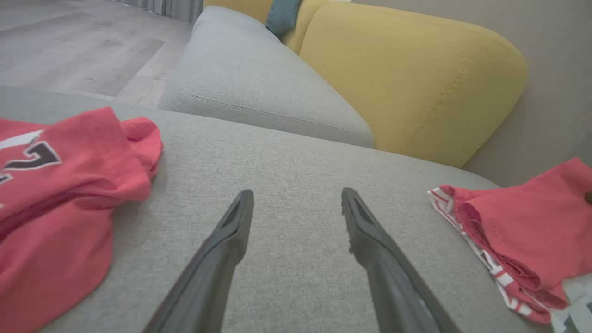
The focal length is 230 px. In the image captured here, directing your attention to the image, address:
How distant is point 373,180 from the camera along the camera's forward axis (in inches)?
12.24

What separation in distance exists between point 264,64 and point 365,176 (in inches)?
21.78

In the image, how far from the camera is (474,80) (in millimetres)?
530

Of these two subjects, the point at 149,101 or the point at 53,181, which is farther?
the point at 149,101

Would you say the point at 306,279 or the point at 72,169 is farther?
the point at 306,279

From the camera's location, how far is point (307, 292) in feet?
0.50

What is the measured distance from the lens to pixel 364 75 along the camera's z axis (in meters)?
0.80

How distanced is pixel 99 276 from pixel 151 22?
298.6 cm

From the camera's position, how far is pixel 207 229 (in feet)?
0.55

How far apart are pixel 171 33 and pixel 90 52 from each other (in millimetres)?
1113

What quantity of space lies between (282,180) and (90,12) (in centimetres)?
280.1

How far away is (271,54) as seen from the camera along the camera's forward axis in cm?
87.8

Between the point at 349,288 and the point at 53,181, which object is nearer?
the point at 53,181

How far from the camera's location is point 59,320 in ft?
0.33

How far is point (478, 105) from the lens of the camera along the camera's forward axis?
1.888 feet

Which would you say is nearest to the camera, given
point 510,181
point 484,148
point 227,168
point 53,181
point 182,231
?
point 53,181

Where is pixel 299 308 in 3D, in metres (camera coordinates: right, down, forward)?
(0.002, 0.085, 0.144)

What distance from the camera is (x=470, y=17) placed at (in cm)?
79.9

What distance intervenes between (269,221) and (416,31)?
744mm

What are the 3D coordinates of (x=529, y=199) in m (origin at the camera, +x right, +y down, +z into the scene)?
(0.288, 0.028, 0.267)

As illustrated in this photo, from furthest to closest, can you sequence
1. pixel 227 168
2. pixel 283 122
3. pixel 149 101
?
pixel 149 101 > pixel 283 122 > pixel 227 168

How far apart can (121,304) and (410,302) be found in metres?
0.14

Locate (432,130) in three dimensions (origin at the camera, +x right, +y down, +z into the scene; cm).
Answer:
(36.7, -12.6, 60.3)
